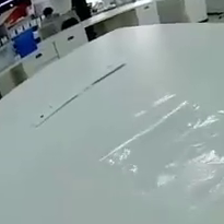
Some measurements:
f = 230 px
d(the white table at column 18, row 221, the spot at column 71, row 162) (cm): 12
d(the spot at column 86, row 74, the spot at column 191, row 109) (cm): 43
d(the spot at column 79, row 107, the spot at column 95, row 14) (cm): 435
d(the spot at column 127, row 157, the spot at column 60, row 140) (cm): 17
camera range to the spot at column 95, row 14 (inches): 173
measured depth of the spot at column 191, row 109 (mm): 346
